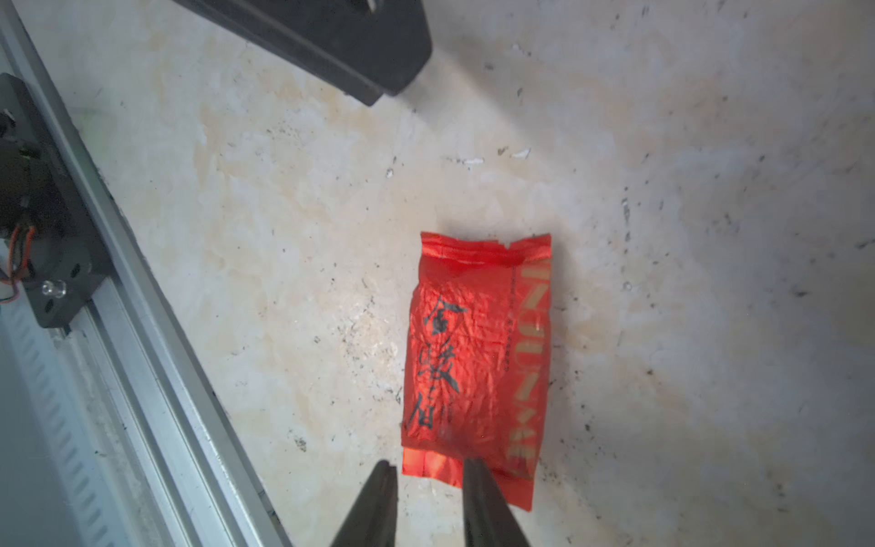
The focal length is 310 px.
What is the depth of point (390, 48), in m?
0.079
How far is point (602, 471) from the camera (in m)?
0.123
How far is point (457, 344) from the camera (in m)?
0.116
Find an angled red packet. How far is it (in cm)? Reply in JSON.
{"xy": [478, 337], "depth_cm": 11.4}
